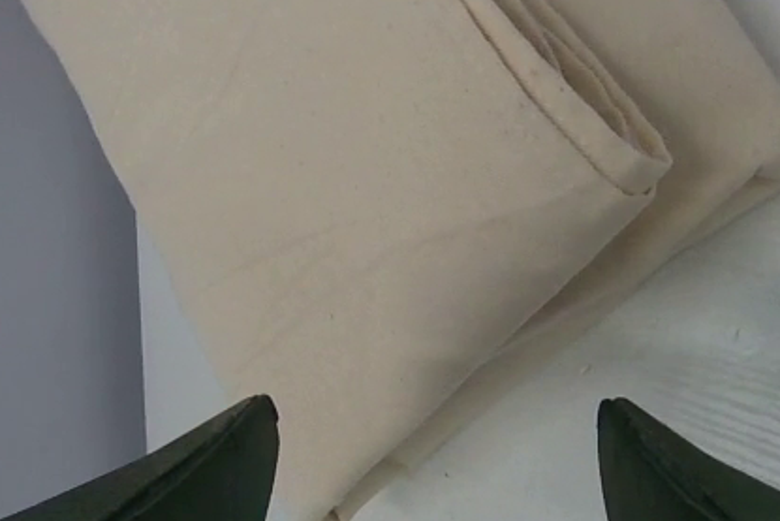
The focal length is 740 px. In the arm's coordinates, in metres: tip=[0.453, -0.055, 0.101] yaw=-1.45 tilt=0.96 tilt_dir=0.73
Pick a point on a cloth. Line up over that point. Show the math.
Cloth: at (416, 111)
Going straight down, the gripper lands at: (633, 354)
Gap right in the image ≈ -0.022 m
Gap up in the image ≈ 0.062 m
Image right, in the arm's axes = (cos(yaw), sin(yaw)) = (cos(-1.45), sin(-1.45)) = (0.121, -0.993)
Image up, in the arm's axes = (-sin(yaw), cos(yaw)) = (0.993, 0.121)
Move = gap right × image right + gap up × image up = -0.022 × (0.121, -0.993) + 0.062 × (0.993, 0.121) = (0.059, 0.029) m
Target = tip + move = (0.453, -0.055) + (0.059, 0.029) = (0.512, -0.026) m
Length of the move = √(0.059² + 0.029²) = 0.066 m
Lined up already (within 0.02 m)? 0.066 ≥ 0.02, so no
